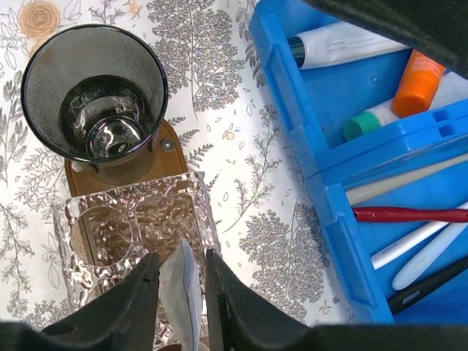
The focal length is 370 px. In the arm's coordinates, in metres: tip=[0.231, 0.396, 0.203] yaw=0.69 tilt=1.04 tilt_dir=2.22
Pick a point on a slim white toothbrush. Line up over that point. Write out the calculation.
Slim white toothbrush: at (416, 266)
Going straight down, the gripper lands at: (180, 261)
Gap right in the picture: about 0.220 m
Gap up in the picture: about 0.003 m
Picture right, in the arm's axes = (cos(yaw), sin(yaw)) = (cos(0.69), sin(0.69)) = (0.771, 0.637)
Picture up, in the arm's axes = (-sin(yaw), cos(yaw)) = (-0.637, 0.771)
Move = gap right * picture right + gap up * picture up = 0.220 * (0.771, 0.637) + 0.003 * (-0.637, 0.771) = (0.168, 0.142) m
Target = tip + move = (0.231, 0.396) + (0.168, 0.142) = (0.399, 0.538) m
Distance to move = sqrt(0.168^2 + 0.142^2) = 0.220 m
Lined up before the move (within 0.02 m)? 0.220 >= 0.02, so no
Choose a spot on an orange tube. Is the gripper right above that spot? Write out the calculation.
Orange tube: at (422, 76)
Going straight down, the gripper lands at: (180, 261)
Gap right in the picture: about 0.208 m
Gap up in the picture: about 0.160 m
Picture right, in the arm's axes = (cos(yaw), sin(yaw)) = (cos(0.69), sin(0.69)) = (0.771, 0.637)
Picture up, in the arm's axes = (-sin(yaw), cos(yaw)) = (-0.637, 0.771)
Move = gap right * picture right + gap up * picture up = 0.208 * (0.771, 0.637) + 0.160 * (-0.637, 0.771) = (0.058, 0.256) m
Target = tip + move = (0.231, 0.396) + (0.058, 0.256) = (0.289, 0.652) m
Distance to move = sqrt(0.058^2 + 0.256^2) = 0.262 m
Lined up (within 0.02 m)? 0.262 >= 0.02, so no
